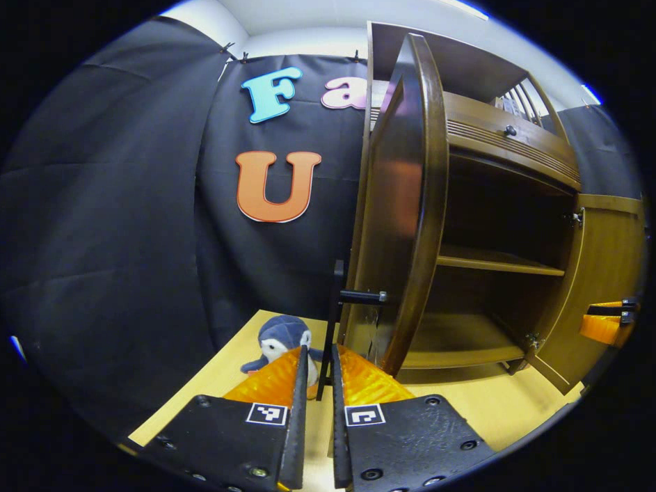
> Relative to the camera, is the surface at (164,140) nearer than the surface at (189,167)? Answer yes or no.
Yes.
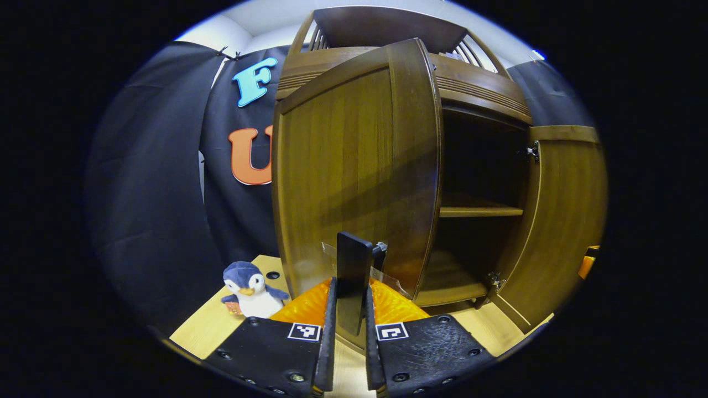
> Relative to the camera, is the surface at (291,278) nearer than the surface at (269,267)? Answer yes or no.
Yes.
